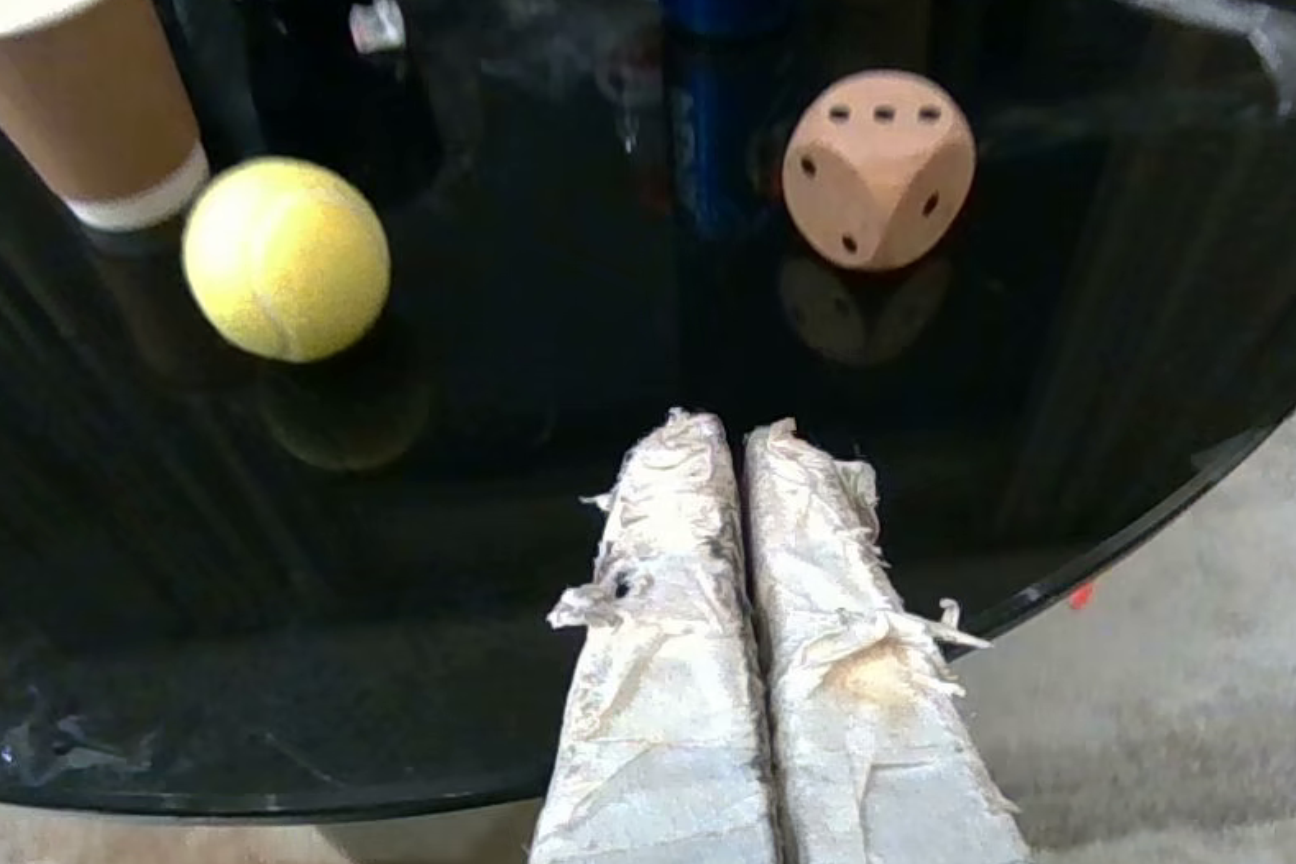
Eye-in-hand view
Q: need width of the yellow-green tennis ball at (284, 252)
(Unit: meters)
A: 0.065 m
